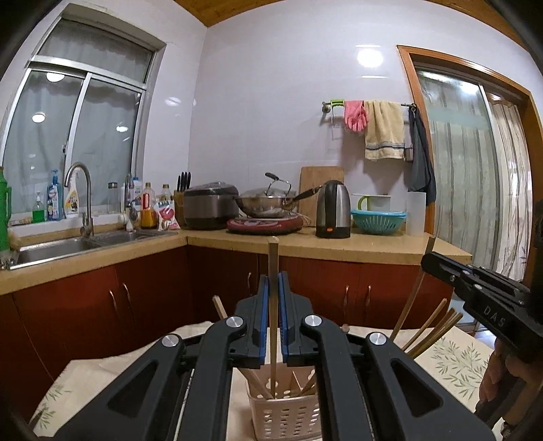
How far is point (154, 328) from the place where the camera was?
67.5 centimetres

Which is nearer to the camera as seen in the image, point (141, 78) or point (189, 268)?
point (189, 268)

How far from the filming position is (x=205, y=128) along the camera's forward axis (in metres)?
1.468

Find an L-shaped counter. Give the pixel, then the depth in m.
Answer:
[339,245], 0.680 m

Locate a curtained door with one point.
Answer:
[475, 169]

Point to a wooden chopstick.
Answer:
[272,315]

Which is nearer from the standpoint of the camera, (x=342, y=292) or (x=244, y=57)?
(x=342, y=292)

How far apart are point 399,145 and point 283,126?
2.381 feet

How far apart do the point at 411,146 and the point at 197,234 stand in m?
1.215

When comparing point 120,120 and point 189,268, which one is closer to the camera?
point 189,268

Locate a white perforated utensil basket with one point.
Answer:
[284,416]

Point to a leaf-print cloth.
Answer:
[451, 355]

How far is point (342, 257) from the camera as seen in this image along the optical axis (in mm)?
628

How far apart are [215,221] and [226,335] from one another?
3.210ft

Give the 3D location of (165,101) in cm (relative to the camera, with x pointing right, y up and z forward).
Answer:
(-82.8, 97.9, 123.1)

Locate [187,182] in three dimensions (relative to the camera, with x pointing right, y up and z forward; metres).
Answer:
(-0.525, 0.284, 1.188)

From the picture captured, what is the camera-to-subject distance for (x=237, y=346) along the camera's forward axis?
0.229 ft

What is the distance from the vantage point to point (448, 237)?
43.97 inches

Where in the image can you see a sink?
[55, 247]

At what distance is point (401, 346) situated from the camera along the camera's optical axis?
1.270 feet

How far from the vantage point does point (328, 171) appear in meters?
1.140

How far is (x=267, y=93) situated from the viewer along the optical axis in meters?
1.240

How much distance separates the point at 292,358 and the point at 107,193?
147.0 centimetres
